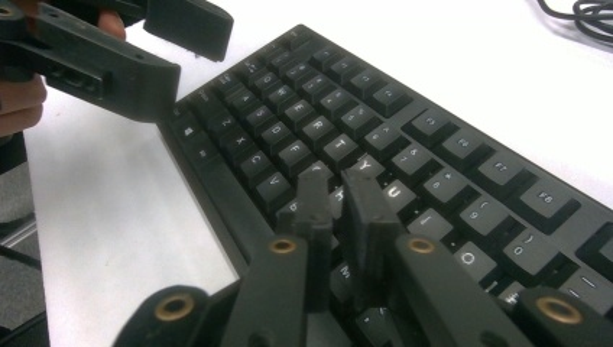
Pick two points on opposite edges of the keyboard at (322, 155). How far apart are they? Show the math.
Physical span ≈ 21.0 cm
Endpoints: (164, 136), (568, 185)
Span in the image = √((568 - 164)² + (185 - 136)²) = 407 px
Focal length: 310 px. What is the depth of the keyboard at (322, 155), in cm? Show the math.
Depth = focal length · physical span / span in the image = 310 · 21.0 / 407 = 16.0 cm
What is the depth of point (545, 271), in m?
0.107
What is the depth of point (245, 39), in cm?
27.3
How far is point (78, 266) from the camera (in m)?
0.174
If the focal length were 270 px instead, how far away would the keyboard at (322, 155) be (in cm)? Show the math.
Depth = focal length · physical span / span in the image = 270 · 21.0 / 407 = 13.9 cm
